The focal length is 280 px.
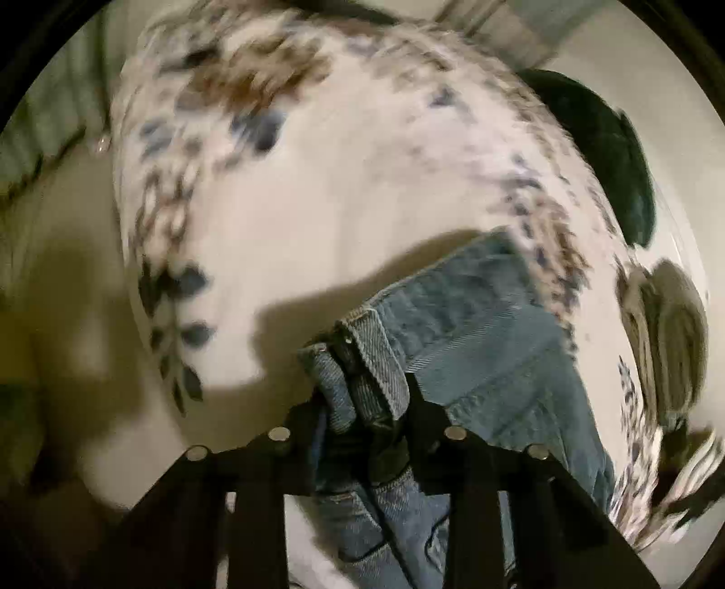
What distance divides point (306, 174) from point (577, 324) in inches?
13.64

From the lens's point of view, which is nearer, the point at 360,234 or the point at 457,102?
the point at 360,234

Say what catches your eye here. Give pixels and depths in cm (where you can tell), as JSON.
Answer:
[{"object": "pants", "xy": [476, 344]}, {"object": "flowered cloth", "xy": [316, 194], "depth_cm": 20.4}]

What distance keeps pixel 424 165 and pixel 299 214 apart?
147mm

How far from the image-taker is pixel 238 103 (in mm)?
208

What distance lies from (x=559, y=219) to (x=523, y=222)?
0.15 metres

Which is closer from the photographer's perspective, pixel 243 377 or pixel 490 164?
pixel 243 377

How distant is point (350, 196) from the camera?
0.21 m

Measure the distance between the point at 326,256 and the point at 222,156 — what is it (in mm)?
131

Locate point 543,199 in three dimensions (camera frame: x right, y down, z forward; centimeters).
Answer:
(28.9, -18.2, 35.5)

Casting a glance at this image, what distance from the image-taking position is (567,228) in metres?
0.36

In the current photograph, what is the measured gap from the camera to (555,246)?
12.26 inches

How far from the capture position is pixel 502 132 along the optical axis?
39.4 cm

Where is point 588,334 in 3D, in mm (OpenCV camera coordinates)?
(297, 29, 281)

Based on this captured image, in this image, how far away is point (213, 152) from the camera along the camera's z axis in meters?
0.19

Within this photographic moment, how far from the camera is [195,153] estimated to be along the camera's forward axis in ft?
0.60

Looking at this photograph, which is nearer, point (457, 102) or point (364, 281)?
point (364, 281)

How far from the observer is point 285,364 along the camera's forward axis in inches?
6.43
